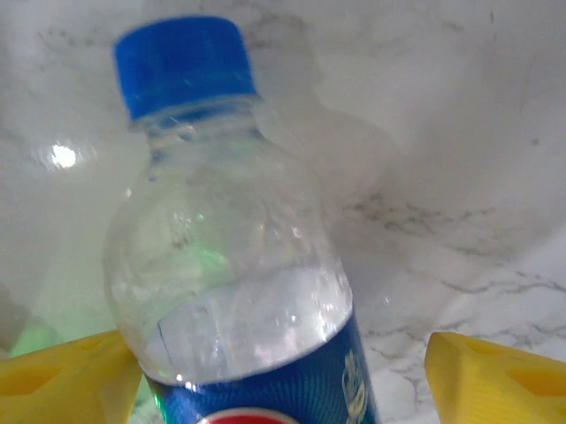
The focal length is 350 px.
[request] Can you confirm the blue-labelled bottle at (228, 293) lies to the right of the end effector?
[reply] no
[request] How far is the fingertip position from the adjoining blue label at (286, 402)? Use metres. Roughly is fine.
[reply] 0.02 metres
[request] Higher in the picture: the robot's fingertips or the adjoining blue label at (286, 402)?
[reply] the robot's fingertips
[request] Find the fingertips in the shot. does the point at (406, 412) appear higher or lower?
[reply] lower
